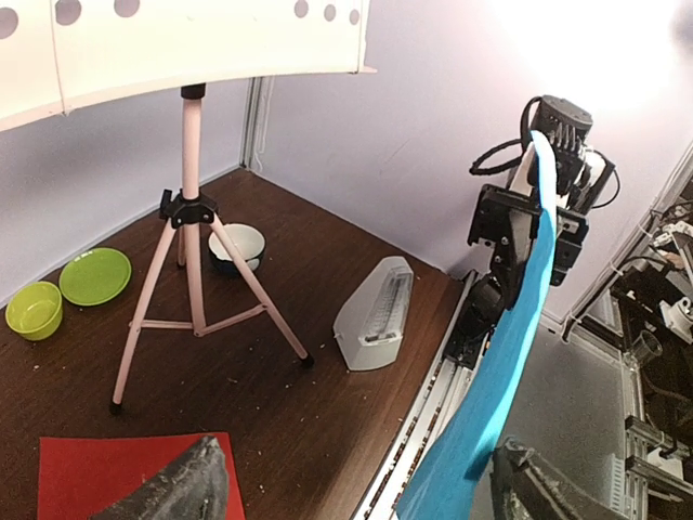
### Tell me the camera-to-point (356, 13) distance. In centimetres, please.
about 34.5 centimeters

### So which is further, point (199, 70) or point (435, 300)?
point (435, 300)

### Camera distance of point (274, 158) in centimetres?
about 102.5 centimeters

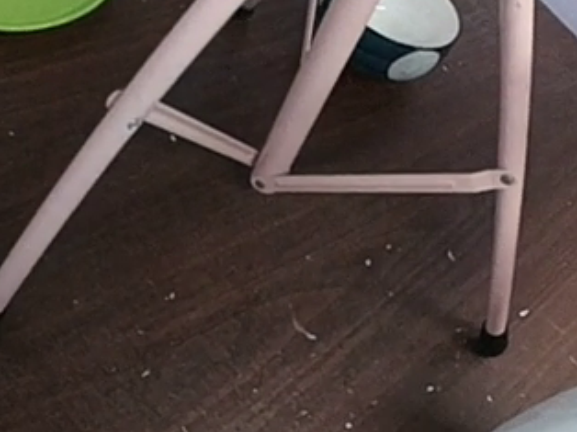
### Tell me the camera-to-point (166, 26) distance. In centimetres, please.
about 45.7 centimeters

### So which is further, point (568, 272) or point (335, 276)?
point (568, 272)

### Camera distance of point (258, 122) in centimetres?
about 43.3 centimeters

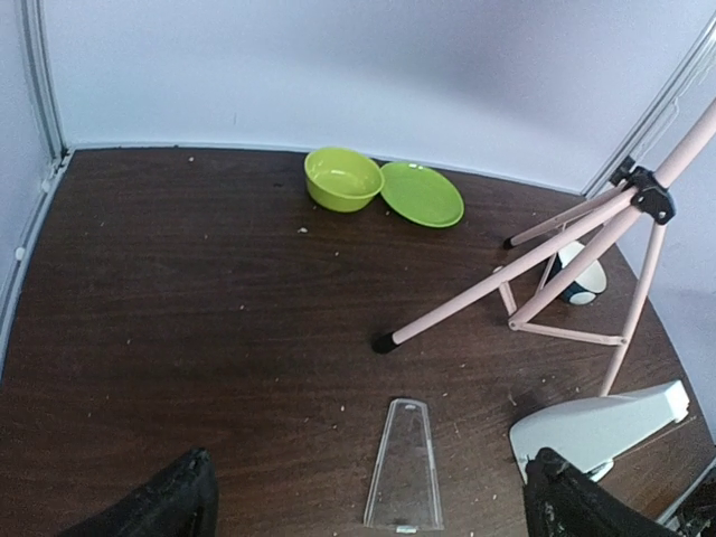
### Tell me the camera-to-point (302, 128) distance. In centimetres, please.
about 58.1 centimeters

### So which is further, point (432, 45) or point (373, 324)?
point (432, 45)

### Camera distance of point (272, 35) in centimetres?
about 44.0 centimeters

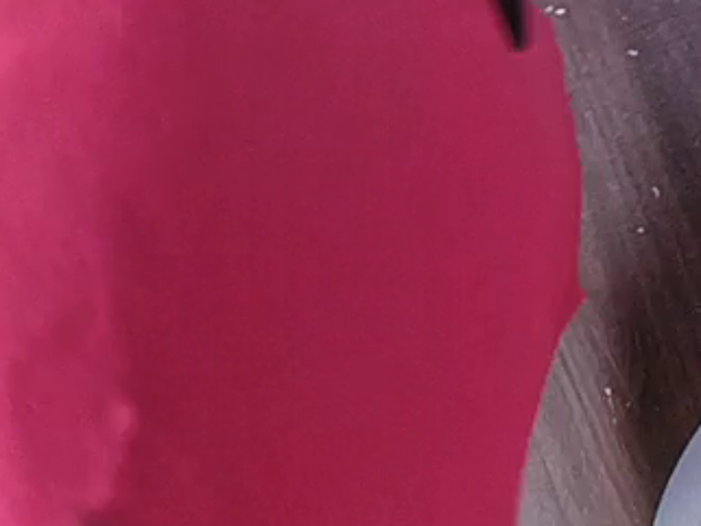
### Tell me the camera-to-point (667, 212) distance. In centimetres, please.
about 37.5 centimeters

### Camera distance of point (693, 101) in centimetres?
about 38.1 centimeters

